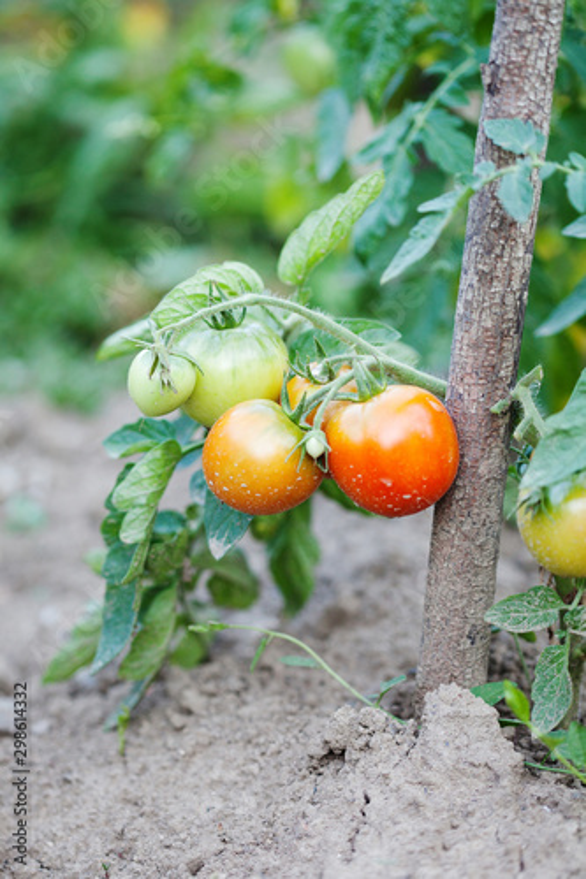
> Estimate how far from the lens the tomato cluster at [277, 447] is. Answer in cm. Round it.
59cm
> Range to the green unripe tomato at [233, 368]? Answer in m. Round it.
0.62m
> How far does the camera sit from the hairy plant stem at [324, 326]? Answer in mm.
619mm
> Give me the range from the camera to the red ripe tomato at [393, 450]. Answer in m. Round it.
0.58m
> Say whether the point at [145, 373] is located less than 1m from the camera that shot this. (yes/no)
yes
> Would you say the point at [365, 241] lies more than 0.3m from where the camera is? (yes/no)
yes
